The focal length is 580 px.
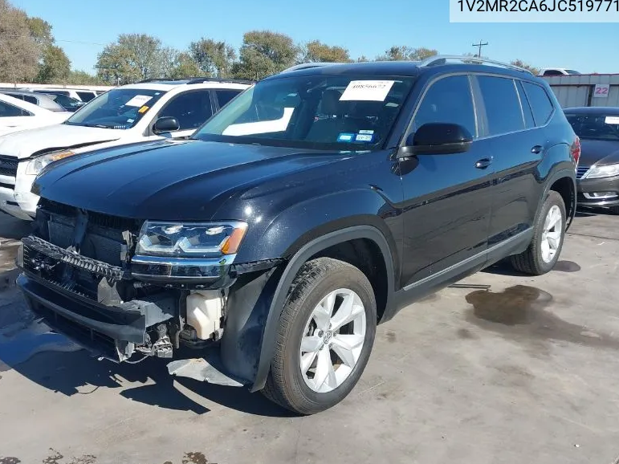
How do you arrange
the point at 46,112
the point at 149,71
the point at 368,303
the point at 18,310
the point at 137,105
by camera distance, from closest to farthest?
1. the point at 368,303
2. the point at 18,310
3. the point at 137,105
4. the point at 46,112
5. the point at 149,71

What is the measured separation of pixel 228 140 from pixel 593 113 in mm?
7694

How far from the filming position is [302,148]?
366 centimetres

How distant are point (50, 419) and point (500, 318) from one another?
3.35 meters

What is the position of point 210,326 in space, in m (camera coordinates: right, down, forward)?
(-0.47, 0.45, 2.75)

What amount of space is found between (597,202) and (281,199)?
6.98 meters

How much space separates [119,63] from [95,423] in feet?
182

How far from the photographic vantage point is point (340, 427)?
10.3 ft

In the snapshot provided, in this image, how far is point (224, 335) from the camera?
2794mm

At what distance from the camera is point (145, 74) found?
53619mm

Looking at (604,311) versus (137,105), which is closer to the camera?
(604,311)

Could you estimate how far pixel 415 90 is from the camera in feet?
12.4

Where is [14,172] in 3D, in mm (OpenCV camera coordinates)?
(-3335, -675, 6484)

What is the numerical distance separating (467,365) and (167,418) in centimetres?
196

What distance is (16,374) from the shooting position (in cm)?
367

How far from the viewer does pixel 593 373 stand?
3.77m

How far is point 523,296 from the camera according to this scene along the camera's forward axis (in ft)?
17.0

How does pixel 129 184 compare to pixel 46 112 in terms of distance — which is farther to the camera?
pixel 46 112

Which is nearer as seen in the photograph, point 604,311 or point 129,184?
point 129,184

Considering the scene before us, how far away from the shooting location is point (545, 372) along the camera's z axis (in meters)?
3.77

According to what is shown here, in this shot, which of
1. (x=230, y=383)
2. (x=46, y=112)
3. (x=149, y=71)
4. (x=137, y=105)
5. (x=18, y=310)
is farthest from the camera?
(x=149, y=71)

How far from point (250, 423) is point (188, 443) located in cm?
36

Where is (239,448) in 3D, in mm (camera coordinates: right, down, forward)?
(-356, 1102, 2940)
